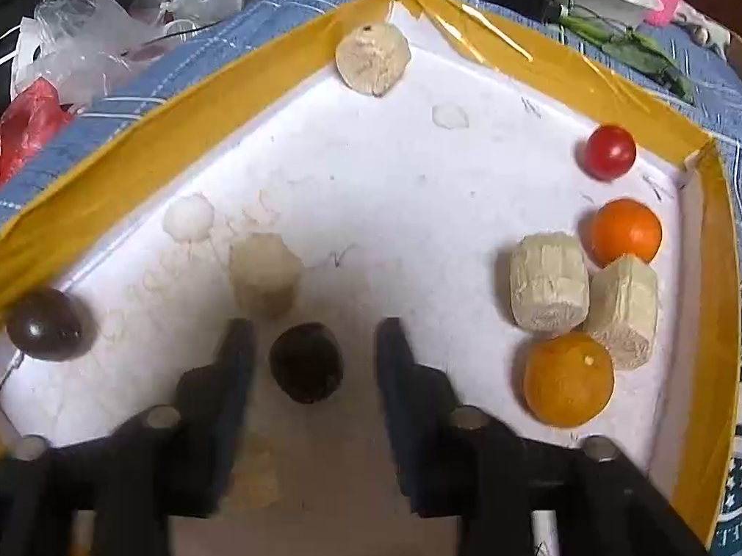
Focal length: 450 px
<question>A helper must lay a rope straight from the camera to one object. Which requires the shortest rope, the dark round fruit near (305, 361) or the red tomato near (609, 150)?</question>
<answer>The dark round fruit</answer>
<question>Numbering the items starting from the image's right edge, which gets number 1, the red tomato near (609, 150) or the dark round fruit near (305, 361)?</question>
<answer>The red tomato</answer>
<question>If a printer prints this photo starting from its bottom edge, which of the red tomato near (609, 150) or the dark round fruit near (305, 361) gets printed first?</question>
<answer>The dark round fruit</answer>
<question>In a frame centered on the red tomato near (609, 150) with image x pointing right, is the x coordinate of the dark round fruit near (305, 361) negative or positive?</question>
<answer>Negative</answer>
